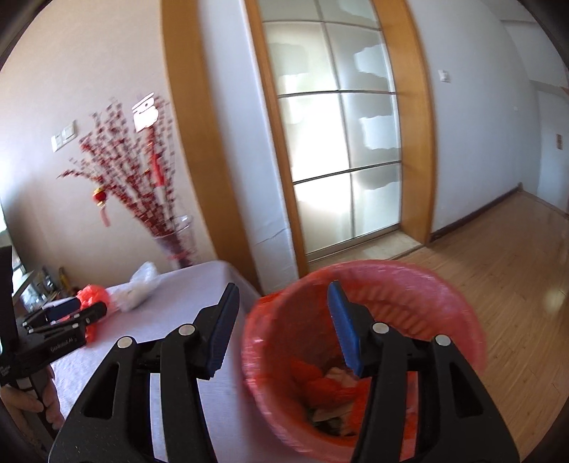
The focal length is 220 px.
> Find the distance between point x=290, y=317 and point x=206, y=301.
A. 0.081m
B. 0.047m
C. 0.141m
C
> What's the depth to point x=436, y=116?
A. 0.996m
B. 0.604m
A
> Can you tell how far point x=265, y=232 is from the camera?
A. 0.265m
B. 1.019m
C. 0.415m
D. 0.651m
B
